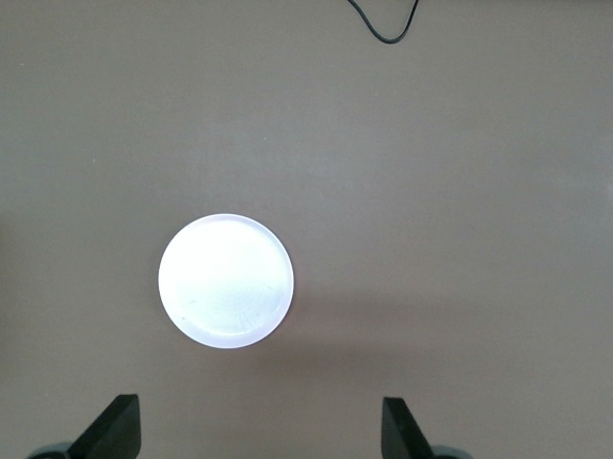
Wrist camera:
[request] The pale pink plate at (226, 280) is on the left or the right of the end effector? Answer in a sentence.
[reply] With the gripper as reference, the pale pink plate at (226, 280) sits to the left.
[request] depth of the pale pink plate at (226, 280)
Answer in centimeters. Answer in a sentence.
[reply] The distance between the camera and the pale pink plate at (226, 280) comes out to 57.0 cm.
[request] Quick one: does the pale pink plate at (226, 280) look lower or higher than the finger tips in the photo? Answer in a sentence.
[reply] In the photo, the pale pink plate at (226, 280) appears higher than the finger tips.
